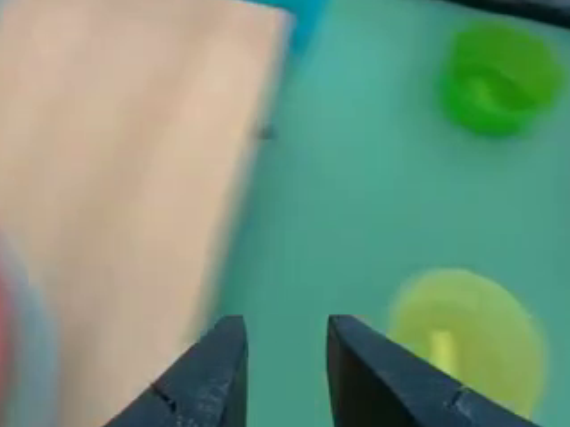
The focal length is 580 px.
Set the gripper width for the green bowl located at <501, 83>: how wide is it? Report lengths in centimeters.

11.0 centimeters.

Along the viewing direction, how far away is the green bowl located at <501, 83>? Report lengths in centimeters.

59.8 centimeters.

